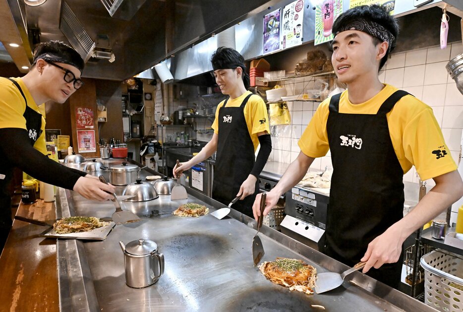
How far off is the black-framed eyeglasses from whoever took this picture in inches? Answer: 52.2
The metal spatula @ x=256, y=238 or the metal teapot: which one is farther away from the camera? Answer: metal spatula
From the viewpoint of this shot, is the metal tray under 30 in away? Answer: No.
